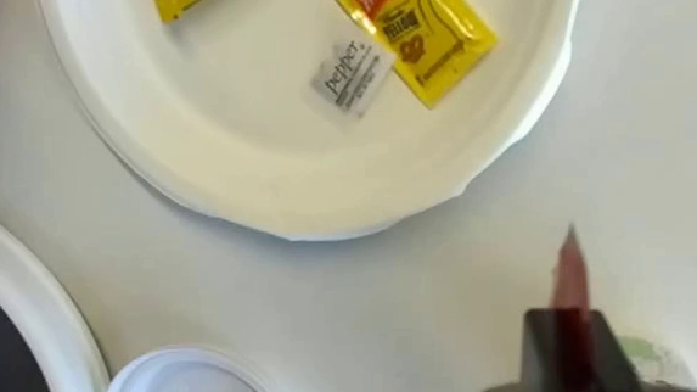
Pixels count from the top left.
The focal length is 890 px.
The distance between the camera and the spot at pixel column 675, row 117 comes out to 32.0 cm.
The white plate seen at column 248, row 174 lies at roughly 36.6 cm from the camera.
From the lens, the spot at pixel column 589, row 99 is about 33.0 cm away.
